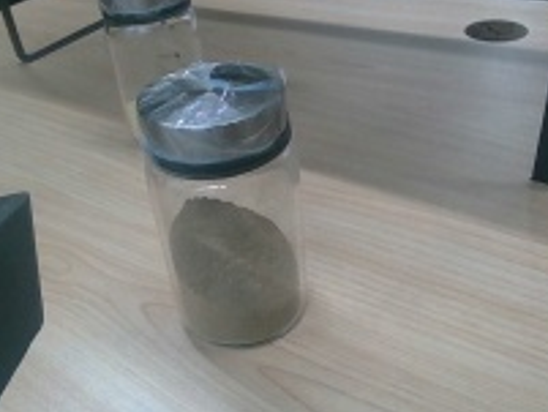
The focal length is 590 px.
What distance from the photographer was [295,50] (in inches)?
22.20

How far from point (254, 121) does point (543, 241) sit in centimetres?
18.3

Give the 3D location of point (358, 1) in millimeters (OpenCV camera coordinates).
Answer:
(96, -232, 668)

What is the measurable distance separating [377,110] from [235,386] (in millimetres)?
259

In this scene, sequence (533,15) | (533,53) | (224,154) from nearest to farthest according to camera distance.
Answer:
(224,154), (533,53), (533,15)

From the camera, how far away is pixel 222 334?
0.27 metres

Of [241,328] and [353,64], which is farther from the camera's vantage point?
[353,64]

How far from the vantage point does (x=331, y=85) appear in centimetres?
49.2

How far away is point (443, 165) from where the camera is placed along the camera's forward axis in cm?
37.9

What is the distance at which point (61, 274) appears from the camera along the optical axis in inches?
13.03

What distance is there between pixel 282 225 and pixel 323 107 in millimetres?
234

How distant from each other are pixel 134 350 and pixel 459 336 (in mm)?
148

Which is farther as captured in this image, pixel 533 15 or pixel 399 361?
pixel 533 15

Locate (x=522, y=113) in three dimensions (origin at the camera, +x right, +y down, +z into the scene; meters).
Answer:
(0.175, -0.066, 0.422)

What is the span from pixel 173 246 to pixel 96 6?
601 millimetres

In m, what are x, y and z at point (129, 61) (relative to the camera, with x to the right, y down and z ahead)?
(-0.096, -0.096, 0.389)

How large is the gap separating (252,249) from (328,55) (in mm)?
347

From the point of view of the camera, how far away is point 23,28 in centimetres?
70.8

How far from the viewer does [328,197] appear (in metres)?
0.36

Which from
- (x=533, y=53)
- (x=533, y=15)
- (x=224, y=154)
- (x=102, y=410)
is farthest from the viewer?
(x=533, y=15)

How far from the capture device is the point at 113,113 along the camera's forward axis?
0.49 metres

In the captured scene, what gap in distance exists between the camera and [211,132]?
0.693 feet

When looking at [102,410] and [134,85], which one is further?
[134,85]
